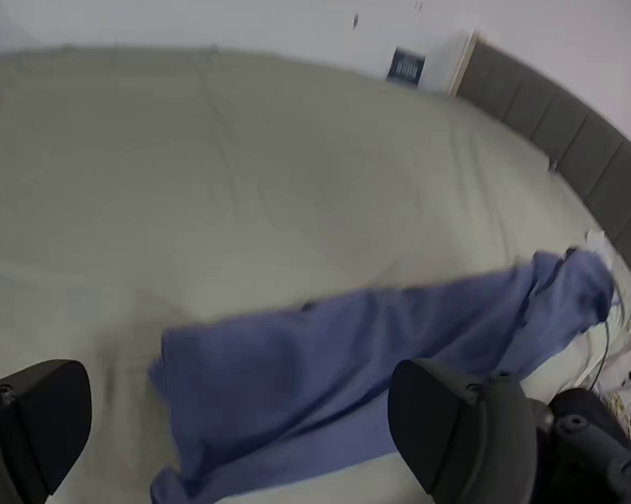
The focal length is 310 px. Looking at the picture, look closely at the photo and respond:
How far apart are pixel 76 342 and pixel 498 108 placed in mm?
1466

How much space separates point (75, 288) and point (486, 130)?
1.232 metres

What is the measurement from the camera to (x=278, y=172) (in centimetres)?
40.7

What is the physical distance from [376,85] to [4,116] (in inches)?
41.93

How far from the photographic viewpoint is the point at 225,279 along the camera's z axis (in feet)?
0.892

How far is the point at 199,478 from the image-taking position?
0.536 ft

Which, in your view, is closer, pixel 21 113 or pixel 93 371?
pixel 93 371

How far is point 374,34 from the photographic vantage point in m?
1.047

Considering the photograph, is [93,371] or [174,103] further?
[174,103]

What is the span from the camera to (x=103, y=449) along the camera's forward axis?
0.147 meters

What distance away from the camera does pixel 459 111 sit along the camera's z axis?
1047 millimetres

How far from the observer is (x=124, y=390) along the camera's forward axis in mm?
179

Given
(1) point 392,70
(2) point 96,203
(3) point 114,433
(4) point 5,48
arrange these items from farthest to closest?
(1) point 392,70
(4) point 5,48
(2) point 96,203
(3) point 114,433

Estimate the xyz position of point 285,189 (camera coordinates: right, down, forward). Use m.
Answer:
(-0.038, -0.080, 0.387)

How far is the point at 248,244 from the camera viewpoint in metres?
0.309

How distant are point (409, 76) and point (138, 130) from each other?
1281mm

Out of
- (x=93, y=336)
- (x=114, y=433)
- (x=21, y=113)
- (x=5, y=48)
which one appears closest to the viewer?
(x=114, y=433)

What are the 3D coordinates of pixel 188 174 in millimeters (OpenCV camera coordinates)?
(-155, -96, 348)

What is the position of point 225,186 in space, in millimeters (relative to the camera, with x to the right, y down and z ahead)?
(-107, -79, 354)

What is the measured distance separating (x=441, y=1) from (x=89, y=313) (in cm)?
157.9

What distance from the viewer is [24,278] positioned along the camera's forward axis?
0.187m

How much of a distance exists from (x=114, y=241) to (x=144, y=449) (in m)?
0.192

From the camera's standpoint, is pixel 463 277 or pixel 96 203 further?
pixel 463 277
